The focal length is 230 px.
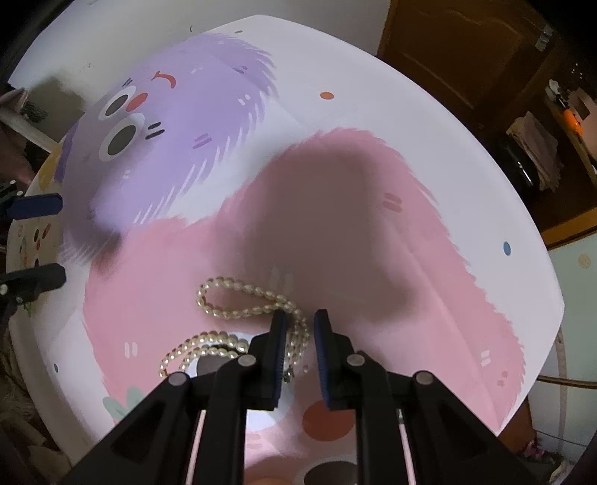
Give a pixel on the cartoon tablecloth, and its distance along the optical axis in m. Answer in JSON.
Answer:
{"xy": [373, 223], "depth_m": 0.143}

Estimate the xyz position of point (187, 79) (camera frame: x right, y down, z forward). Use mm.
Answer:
(-127, -203, 179)

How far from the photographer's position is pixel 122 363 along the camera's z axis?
12.0cm

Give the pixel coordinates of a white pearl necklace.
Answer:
(238, 309)

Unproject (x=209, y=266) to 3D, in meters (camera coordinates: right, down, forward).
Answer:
(-0.056, 0.006, 0.136)

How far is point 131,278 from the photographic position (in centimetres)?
13.4

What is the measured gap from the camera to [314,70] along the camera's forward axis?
6.97 inches

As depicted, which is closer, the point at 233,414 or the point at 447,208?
the point at 233,414

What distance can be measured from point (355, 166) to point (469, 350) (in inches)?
6.37

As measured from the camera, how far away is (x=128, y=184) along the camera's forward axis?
5.90 inches

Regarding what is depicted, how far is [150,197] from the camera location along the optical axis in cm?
14.7

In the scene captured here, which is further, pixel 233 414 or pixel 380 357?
pixel 380 357

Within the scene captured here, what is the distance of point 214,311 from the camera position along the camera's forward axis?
0.130 metres

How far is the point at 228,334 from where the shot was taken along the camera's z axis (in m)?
0.128

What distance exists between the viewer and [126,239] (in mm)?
140

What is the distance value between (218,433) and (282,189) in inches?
5.44

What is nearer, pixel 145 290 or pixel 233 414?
pixel 233 414

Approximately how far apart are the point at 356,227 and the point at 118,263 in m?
0.178

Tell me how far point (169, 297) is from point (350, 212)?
0.432 feet
